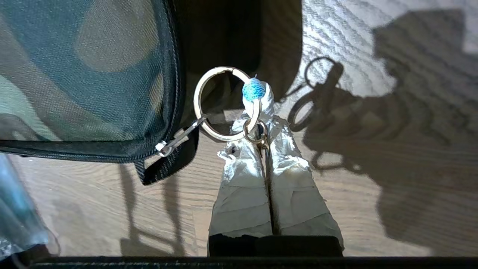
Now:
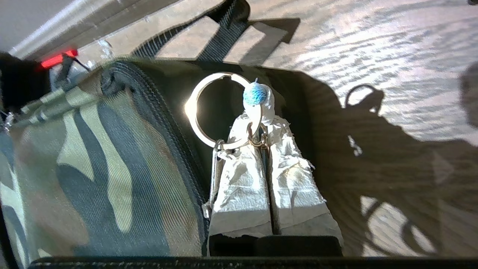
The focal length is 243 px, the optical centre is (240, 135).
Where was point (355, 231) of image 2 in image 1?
[296, 36]
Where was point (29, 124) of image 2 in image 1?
out of view
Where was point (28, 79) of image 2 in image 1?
out of view
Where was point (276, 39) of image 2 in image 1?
out of view
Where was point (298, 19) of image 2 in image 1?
out of view
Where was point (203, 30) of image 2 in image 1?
out of view
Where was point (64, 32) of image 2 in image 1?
out of view
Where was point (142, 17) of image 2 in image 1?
out of view
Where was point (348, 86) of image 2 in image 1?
out of view
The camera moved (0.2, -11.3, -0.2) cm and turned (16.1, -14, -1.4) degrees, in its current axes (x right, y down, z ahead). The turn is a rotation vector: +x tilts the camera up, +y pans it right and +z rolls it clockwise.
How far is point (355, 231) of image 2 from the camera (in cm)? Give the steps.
In image 1: (296, 36)
Lens distortion: small
Without the rotation = (296, 36) rotated by (-16.1, 14, 1.4) degrees = (359, 106)
Disparity in y = 106 − 231 = -125 px
Pixels from centre = 106 − 135 = -29 px
Depth = (focal length × move down − pixels from centre × move ahead) / disparity = (243 × (-11.3) − (-29) × (-0.2)) / (-125) = (-2745.9 − 5.8) / (-125) = -2751.7 / (-125) = 22.0 cm
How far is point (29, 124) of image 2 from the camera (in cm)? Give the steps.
In image 1: out of view, so can't triangulate
Depth by eye ≈ 20.6 cm
